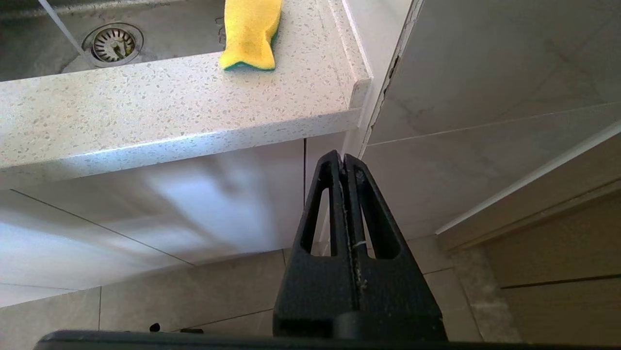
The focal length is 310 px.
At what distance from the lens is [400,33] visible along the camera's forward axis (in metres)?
0.200

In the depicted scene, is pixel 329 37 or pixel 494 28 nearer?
pixel 494 28

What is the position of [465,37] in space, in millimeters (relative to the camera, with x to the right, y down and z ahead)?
(108, -97, 212)

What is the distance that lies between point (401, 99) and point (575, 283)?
870 millimetres

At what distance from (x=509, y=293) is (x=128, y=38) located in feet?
4.393

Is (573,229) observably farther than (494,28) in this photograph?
Yes

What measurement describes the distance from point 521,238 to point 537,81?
2.686 feet

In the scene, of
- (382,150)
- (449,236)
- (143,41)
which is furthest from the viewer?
(449,236)

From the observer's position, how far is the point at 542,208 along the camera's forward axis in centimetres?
65.7

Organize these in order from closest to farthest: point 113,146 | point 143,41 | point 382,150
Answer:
point 113,146 → point 382,150 → point 143,41

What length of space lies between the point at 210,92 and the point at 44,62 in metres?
0.528

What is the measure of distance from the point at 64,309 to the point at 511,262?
1.549 m

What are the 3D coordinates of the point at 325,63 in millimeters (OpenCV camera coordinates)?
(16, -118, 320)

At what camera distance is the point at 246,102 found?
0.301m

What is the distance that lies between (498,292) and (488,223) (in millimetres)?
449

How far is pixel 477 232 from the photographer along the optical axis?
92.0 cm

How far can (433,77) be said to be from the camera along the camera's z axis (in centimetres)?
24.8

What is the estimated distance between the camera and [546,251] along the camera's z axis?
0.851m

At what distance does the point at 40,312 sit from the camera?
108.8 centimetres

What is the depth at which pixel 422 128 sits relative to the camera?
1.090 feet

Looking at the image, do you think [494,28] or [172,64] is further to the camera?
[172,64]

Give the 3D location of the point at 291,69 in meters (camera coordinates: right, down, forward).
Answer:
(-0.018, -0.110, 0.317)

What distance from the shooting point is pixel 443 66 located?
0.238 meters
